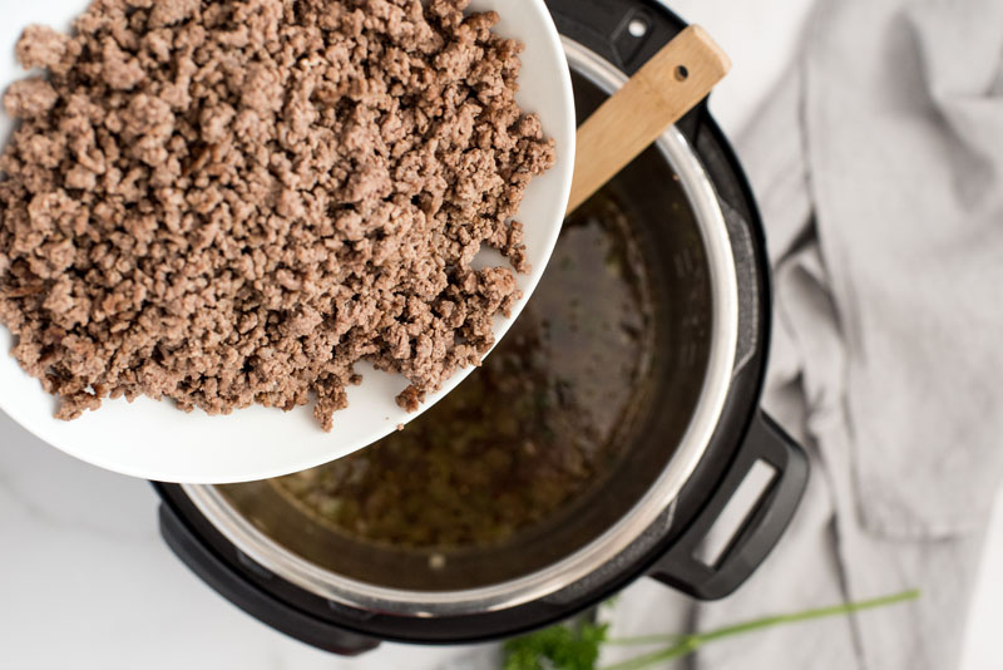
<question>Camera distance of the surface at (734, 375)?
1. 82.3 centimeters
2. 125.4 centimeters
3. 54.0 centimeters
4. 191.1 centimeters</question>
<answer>3. 54.0 centimeters</answer>
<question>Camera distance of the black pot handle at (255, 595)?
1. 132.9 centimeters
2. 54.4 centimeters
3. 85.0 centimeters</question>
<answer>2. 54.4 centimeters</answer>
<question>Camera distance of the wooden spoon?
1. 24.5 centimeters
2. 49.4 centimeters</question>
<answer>2. 49.4 centimeters</answer>
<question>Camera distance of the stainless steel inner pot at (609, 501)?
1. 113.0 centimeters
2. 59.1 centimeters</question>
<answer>2. 59.1 centimeters</answer>
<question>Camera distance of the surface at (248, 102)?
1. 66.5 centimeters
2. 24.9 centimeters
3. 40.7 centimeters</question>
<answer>3. 40.7 centimeters</answer>
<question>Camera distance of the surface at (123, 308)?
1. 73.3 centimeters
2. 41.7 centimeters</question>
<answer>2. 41.7 centimeters</answer>
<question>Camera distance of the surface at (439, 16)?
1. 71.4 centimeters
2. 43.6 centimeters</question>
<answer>2. 43.6 centimeters</answer>
